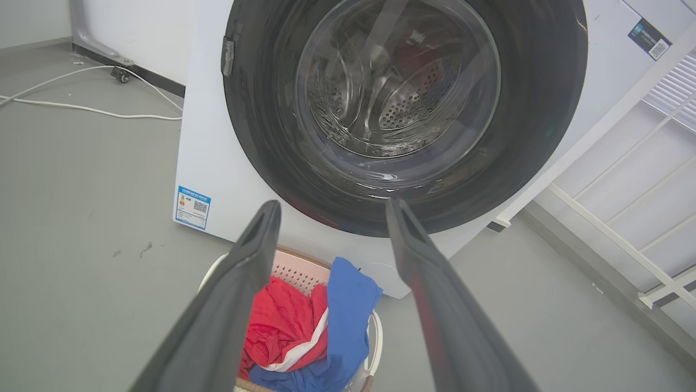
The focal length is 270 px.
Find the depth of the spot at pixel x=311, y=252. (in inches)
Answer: About 24.5 inches.
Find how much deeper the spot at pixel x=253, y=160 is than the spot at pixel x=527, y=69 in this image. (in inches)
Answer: About 4.2 inches.
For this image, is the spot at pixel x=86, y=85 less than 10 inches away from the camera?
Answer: No.
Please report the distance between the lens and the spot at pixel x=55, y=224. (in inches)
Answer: About 20.3 inches.
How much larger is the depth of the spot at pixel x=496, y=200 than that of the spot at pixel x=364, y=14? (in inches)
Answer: About 3.1 inches.
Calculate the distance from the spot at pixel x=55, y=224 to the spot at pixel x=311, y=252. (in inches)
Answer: About 21.0 inches.
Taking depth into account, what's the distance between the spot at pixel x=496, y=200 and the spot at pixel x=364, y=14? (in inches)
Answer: About 13.9 inches.
